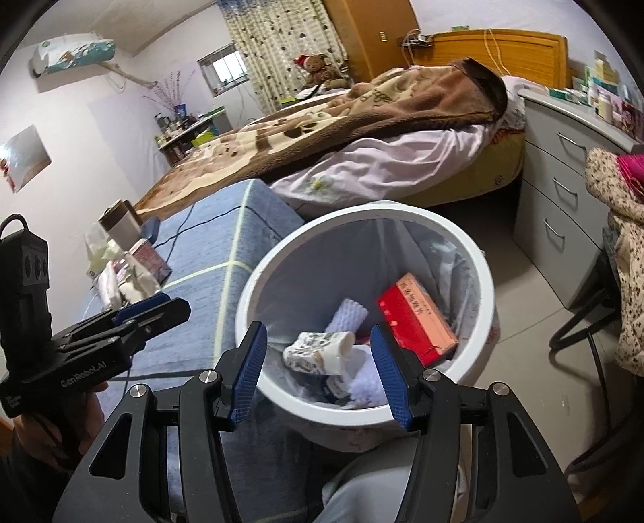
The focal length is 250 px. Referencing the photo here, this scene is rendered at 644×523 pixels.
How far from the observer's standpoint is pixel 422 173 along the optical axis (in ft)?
1.772

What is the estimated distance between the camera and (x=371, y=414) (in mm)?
136

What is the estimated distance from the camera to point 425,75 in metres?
0.646

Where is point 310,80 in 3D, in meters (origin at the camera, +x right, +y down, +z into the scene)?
(-0.055, -1.938, 2.040)

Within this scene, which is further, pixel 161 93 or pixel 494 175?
pixel 161 93

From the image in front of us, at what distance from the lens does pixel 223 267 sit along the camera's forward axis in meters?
0.315

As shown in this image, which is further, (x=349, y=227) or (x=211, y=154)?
(x=211, y=154)

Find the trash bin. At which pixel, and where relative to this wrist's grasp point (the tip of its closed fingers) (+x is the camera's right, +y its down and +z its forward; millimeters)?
(488,289), offset (136, -19, 33)

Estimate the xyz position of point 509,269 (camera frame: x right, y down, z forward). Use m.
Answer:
(0.679, 0.008, 0.674)

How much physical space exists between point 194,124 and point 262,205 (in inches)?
94.45

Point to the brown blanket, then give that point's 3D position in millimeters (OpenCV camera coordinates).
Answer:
[362,116], at (130, -419, 593)

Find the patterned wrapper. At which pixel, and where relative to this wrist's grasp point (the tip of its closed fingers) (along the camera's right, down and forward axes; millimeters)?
(318, 351), offset (2, 49, 113)

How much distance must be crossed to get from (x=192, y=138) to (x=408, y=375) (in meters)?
2.901

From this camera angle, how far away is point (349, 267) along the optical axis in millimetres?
323

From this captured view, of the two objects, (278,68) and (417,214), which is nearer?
(417,214)

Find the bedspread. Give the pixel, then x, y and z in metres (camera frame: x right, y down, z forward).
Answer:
(225, 237), at (-0.140, -0.046, 0.369)

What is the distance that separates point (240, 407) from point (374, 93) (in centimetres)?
107.2

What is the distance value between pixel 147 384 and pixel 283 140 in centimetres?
91.3

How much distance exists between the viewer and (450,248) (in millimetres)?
226

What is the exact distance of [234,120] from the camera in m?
2.356

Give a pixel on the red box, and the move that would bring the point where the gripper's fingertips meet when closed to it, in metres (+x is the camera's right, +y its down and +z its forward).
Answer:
(415, 318), offset (0.114, 0.023, 0.135)

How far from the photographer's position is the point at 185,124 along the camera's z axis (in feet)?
6.869
